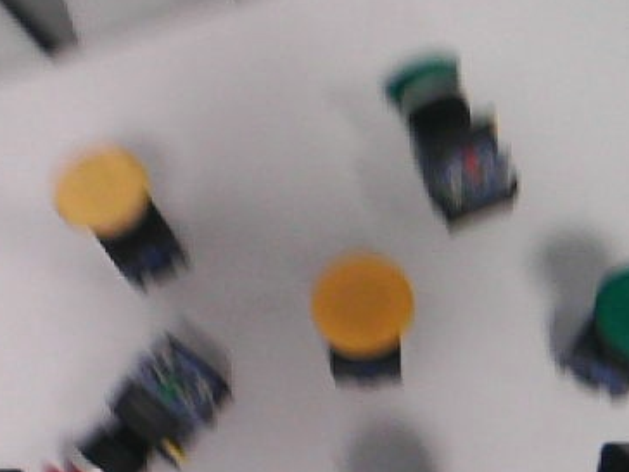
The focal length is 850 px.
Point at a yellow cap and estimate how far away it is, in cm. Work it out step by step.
Pixel: (363, 303)
Endpoints: (338, 352), (384, 259)
Span in the image = sqrt((384 - 338)**2 + (352 - 259)**2) = 104 px
Real span ~ 4.0 cm
Depth = focal length * real span / span in the image = 850 * 4.0 / 104 = 32.7 cm
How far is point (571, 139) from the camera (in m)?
0.413
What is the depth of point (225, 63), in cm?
44.8
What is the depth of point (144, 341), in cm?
39.7
